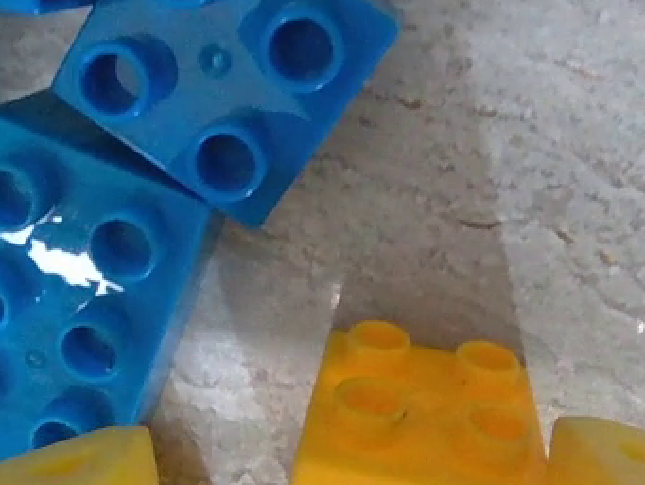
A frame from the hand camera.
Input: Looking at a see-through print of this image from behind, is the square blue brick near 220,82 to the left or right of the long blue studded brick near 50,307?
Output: left
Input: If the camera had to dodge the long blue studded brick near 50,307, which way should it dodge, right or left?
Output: right
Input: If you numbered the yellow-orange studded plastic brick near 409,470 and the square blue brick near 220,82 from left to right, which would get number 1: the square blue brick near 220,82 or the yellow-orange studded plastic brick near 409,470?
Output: the square blue brick
